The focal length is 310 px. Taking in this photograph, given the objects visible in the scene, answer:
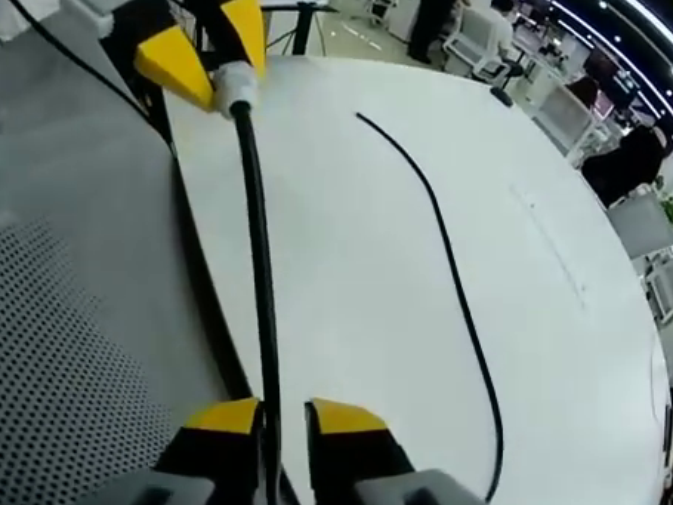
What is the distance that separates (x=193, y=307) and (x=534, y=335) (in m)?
0.429

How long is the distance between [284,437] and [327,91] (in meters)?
0.544

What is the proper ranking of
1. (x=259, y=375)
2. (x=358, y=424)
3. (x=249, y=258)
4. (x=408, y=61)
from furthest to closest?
(x=408, y=61), (x=249, y=258), (x=259, y=375), (x=358, y=424)

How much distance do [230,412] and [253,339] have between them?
0.172 m

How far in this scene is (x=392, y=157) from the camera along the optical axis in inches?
18.07

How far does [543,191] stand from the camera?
0.612m

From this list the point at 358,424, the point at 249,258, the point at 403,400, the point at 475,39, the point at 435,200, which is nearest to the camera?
the point at 358,424

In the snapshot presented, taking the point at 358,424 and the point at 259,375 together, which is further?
the point at 259,375

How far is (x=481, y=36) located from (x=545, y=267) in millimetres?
2710

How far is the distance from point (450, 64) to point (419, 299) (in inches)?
142.93

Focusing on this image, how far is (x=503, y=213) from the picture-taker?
485 mm

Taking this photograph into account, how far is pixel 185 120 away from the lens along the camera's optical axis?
0.377m

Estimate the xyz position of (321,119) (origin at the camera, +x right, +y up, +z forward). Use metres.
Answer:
(-0.018, 0.210, 0.462)

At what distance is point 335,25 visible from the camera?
10.945 feet

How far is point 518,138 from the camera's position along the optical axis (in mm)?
747

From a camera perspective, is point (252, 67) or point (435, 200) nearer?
point (252, 67)

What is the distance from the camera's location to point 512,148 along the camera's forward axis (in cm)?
67.6

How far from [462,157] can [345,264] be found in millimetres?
367

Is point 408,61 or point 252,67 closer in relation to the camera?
point 252,67

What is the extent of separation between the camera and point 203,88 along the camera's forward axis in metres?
0.111

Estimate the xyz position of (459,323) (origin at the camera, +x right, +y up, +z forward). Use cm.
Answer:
(14.2, -7.8, 33.1)

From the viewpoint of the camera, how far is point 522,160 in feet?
2.165

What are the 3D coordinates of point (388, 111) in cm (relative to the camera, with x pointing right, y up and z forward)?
(10.4, 26.4, 54.4)
